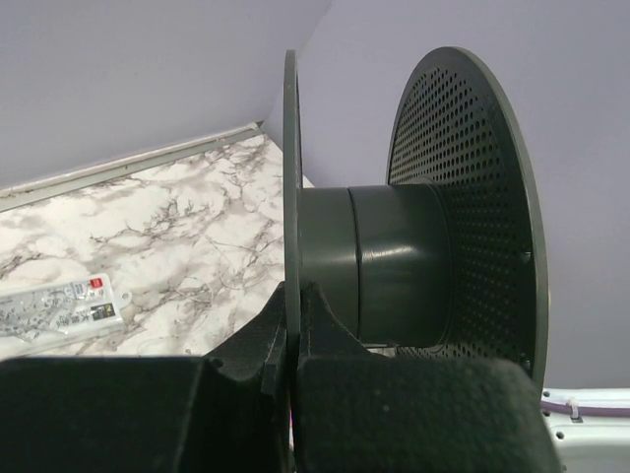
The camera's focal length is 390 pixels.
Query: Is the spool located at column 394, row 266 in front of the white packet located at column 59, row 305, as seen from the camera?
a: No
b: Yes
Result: b
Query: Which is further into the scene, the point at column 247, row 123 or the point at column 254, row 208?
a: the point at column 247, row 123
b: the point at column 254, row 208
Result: a
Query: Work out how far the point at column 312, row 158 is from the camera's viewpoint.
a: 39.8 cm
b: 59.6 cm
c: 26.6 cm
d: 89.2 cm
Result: d
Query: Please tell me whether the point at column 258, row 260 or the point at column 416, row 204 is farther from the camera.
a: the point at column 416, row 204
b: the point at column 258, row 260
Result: b
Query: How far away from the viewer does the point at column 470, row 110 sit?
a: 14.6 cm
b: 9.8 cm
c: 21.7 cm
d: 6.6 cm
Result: a
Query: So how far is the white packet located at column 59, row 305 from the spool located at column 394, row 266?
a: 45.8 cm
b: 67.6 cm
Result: a
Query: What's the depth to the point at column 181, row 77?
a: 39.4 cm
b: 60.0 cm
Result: b
